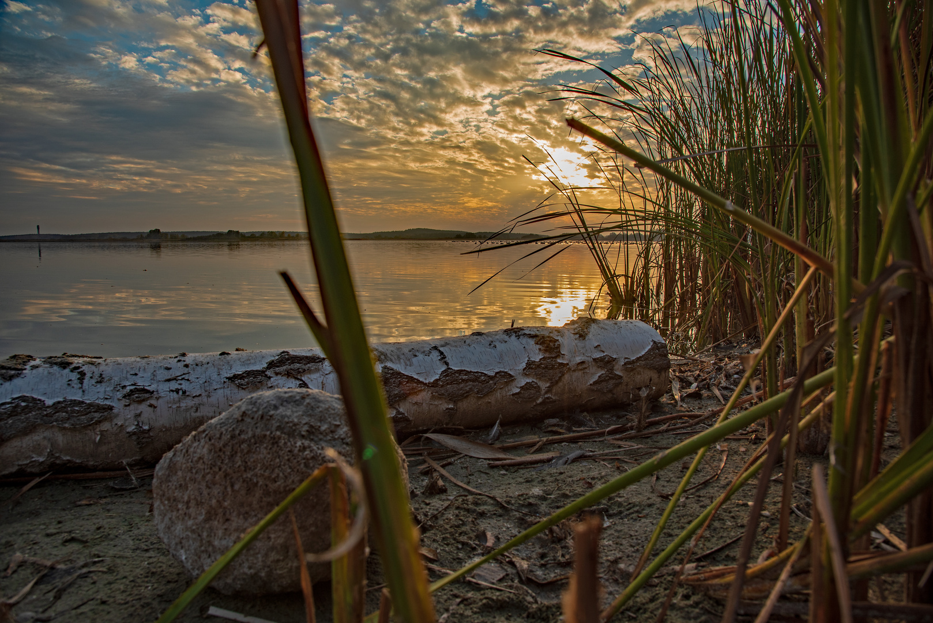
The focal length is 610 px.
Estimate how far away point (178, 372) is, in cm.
93.1
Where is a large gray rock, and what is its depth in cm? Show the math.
Location: (251, 488)
Edge pixels: (191, 574), (316, 390)
Size in the image = sqrt((316 - 191)**2 + (574 - 390)**2) = 222 px
Physical size ~ 21.2 cm
Distance = focal length * physical size / size in the image = 610 * 21.2 / 222 = 58.3 cm
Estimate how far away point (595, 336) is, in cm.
109.8
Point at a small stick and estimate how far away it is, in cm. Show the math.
Location: (471, 488)
Edge pixels: (424, 460), (535, 517)
Size in the image = sqrt((535 - 424)**2 + (517 - 460)**2) = 125 px
Physical size ~ 17.3 cm
Distance = focal length * physical size / size in the image = 610 * 17.3 / 125 = 84.4 cm
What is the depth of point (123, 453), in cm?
87.6
